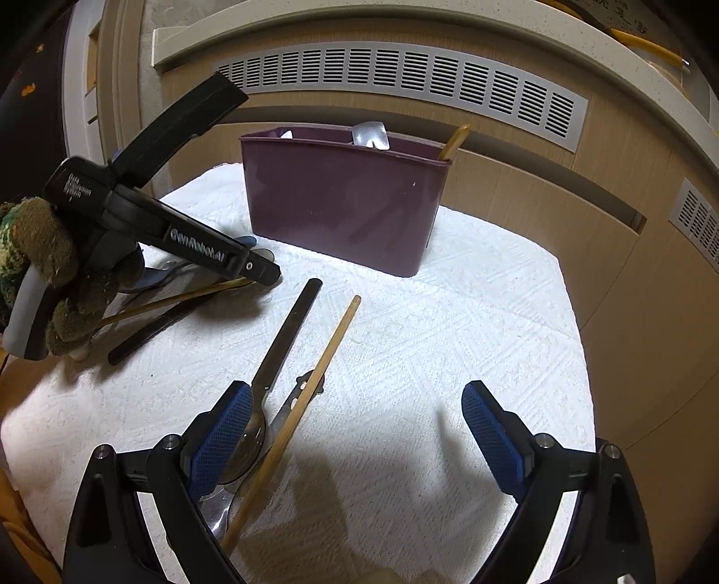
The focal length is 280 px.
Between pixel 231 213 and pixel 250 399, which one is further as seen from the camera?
pixel 231 213

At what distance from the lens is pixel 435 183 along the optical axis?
0.581 ft

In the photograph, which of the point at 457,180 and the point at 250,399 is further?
the point at 457,180

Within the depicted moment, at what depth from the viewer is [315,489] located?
0.378 feet

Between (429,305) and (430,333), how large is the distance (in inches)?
1.10

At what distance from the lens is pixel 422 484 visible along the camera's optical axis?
0.394 feet

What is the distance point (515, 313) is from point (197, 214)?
0.374m

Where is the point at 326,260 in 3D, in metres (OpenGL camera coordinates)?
(-0.028, 0.041, -0.246)

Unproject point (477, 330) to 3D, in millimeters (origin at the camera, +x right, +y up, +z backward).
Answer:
(92, -20, -200)

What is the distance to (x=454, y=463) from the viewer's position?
0.128m

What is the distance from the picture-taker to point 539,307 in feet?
0.737

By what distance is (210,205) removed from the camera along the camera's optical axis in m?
0.319

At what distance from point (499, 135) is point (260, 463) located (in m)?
0.394

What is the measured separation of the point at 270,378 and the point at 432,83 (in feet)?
1.186

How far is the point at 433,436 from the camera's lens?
0.140 meters

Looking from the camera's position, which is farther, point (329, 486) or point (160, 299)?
point (160, 299)

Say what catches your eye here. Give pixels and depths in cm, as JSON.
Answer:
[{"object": "steel spoon", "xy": [279, 355], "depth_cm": 17.0}]

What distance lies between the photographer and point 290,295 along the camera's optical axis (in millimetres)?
211
